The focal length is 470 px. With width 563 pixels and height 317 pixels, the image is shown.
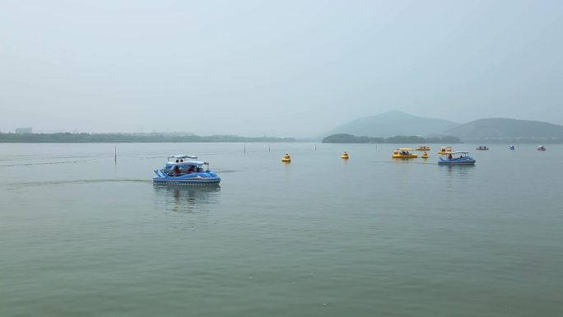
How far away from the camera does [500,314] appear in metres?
16.4

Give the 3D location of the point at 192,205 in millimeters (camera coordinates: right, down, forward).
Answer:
(-8437, 4432, 44375)

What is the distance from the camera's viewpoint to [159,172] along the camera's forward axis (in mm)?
63406

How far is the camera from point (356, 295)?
711 inches

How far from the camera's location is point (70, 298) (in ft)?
57.9

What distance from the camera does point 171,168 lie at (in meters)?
62.6

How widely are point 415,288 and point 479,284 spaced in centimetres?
288

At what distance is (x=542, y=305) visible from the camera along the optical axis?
17.2 meters

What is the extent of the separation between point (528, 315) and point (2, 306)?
1852cm

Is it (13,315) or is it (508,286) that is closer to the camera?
(13,315)

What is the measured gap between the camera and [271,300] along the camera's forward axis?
57.3 ft

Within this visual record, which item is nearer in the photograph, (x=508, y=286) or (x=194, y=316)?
(x=194, y=316)

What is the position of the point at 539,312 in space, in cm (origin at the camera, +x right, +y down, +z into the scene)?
(911, 543, 1658)

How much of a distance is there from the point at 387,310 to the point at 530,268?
9.55 m

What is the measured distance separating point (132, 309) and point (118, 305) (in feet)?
1.99

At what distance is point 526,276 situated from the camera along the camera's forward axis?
20750 mm

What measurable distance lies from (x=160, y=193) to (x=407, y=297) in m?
41.0

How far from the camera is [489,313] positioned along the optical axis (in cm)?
1639

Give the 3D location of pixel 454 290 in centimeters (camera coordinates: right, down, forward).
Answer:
(689, 524, 1869)

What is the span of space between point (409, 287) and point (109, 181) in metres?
59.2
